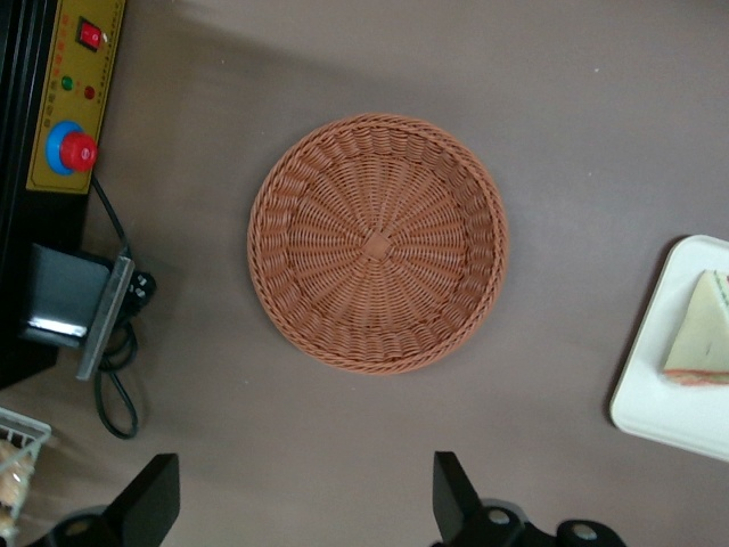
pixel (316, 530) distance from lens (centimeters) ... 60.6
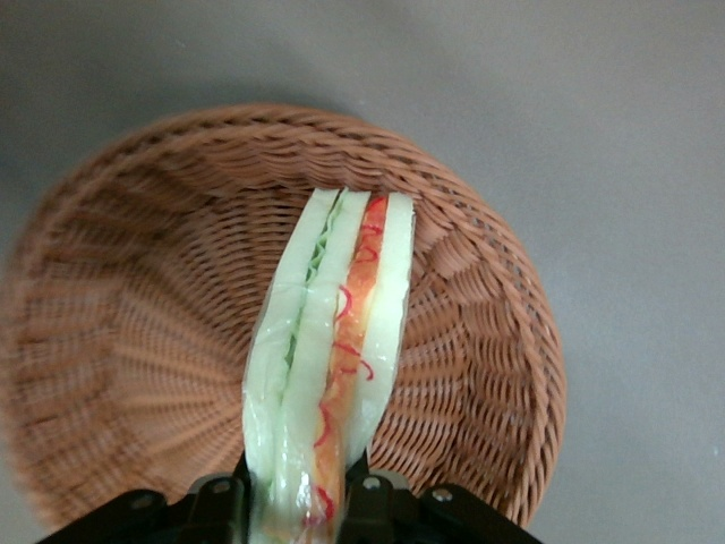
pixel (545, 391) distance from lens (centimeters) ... 20.9
